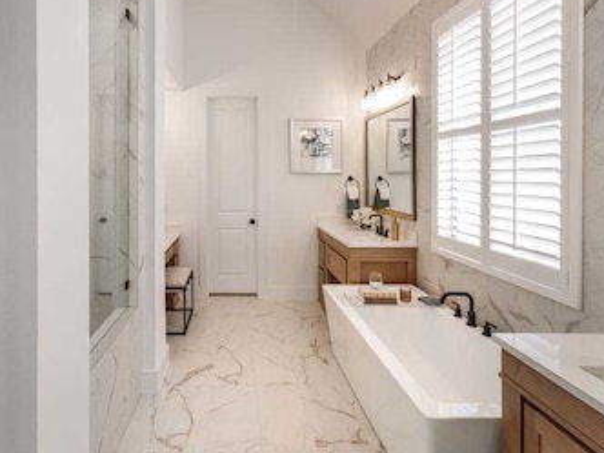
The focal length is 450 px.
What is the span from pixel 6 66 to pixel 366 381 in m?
2.17

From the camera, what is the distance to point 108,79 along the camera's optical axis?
82.9 inches

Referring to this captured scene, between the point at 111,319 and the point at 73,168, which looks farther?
the point at 111,319

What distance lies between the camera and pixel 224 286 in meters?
5.10

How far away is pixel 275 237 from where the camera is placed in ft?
16.7

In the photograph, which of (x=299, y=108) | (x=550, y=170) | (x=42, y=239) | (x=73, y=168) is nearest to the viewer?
(x=42, y=239)

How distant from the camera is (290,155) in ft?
16.6

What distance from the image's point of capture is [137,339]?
2.60 m

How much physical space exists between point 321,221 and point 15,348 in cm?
421

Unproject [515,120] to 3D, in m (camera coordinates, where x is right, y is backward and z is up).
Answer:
(1.05, -2.38, 0.53)

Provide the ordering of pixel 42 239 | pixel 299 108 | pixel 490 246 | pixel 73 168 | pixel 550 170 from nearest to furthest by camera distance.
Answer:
pixel 42 239 → pixel 73 168 → pixel 550 170 → pixel 490 246 → pixel 299 108

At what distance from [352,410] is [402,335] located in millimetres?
626

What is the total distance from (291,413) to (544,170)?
1.79 meters

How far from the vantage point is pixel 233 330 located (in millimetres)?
3976

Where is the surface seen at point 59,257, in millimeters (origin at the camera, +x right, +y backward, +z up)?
(-665, -1177, -84)

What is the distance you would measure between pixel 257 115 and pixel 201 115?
2.05ft

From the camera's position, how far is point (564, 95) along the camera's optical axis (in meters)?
2.03

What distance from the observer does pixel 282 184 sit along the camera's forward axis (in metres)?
5.08

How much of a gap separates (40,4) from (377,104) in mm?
3845

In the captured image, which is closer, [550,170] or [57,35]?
[57,35]

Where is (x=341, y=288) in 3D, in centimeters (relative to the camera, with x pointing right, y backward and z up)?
(27, -352, -47)

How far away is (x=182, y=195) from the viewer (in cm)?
496

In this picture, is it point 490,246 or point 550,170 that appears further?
point 490,246
